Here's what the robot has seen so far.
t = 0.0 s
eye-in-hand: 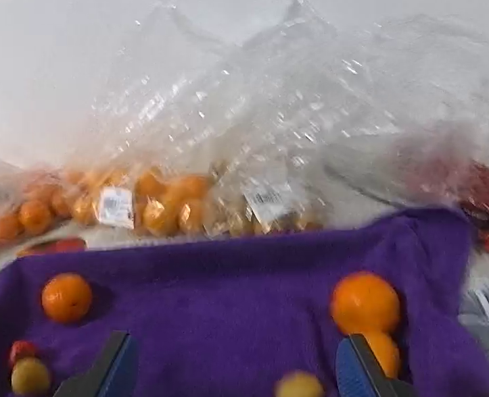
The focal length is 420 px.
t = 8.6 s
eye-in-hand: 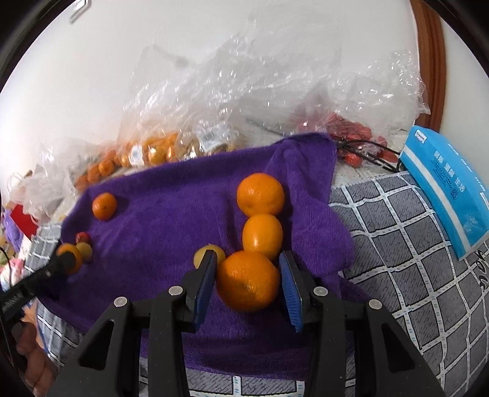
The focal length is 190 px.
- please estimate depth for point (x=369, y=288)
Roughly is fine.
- It's about 108 millimetres away.
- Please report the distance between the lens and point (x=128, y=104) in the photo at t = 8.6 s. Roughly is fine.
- It's 259 millimetres away.
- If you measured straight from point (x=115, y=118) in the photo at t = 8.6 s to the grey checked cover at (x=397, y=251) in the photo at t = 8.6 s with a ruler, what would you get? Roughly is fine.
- ~562 millimetres
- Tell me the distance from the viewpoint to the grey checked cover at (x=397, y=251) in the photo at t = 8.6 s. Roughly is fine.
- It's 125 millimetres away.
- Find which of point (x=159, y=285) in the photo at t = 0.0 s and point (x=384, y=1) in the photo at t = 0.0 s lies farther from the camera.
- Point (x=384, y=1) in the photo at t = 0.0 s is the more distant one.
